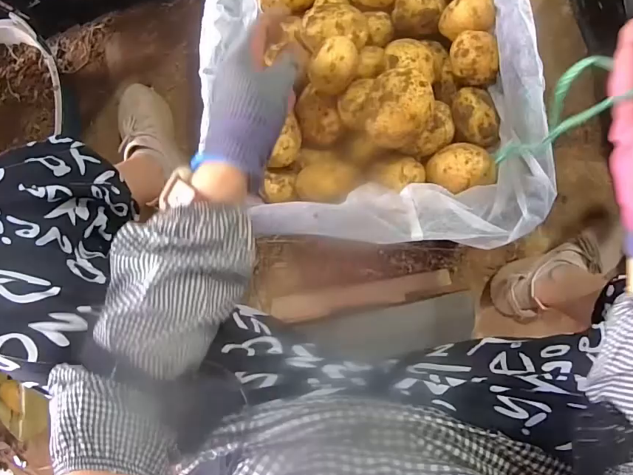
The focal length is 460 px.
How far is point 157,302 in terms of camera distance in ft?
0.97

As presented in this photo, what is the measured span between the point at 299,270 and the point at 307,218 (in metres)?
0.33

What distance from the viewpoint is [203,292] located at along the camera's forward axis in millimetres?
310

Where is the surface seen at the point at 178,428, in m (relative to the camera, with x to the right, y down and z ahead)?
(-0.131, 0.180, 0.387)

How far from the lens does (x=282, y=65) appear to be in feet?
1.14

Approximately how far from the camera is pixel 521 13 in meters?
0.38

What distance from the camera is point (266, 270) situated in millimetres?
735

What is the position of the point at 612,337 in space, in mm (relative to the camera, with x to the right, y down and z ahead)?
(207, 80, 272)

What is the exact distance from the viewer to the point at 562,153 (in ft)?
2.27

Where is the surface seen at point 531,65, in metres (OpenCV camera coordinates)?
(0.211, -0.167, 0.391)

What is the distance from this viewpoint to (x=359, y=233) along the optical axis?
41.0 centimetres

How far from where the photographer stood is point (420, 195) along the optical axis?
1.398 feet

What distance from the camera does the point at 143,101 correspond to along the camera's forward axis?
712 mm

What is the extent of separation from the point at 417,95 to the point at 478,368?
0.28 metres
